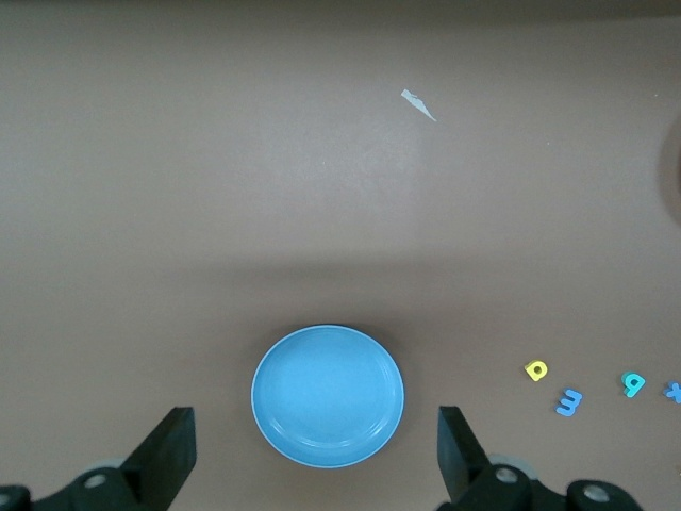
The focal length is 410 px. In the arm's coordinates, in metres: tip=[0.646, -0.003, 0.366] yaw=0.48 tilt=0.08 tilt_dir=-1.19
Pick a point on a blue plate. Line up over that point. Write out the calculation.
Blue plate: at (327, 393)
Where the gripper would land: (338, 260)
Error right in the picture ≈ -0.019 m
Error up in the picture ≈ -0.179 m
Picture right, in the arm's axes = (cos(yaw), sin(yaw)) = (cos(0.48), sin(0.48)) = (0.887, 0.462)
Picture up, in the arm's axes = (-sin(yaw), cos(yaw)) = (-0.462, 0.887)
Move = error right × picture right + error up × picture up = -0.019 × (0.887, 0.462) + (-0.179) × (-0.462, 0.887) = (0.066, -0.168) m
Target = tip + move = (0.646, -0.003) + (0.066, -0.168) = (0.712, -0.171) m
Distance to move = √(0.066² + (-0.168)²) = 0.180 m
Lined up before moving (within 0.02 m)? 0.180 ≥ 0.02, so no
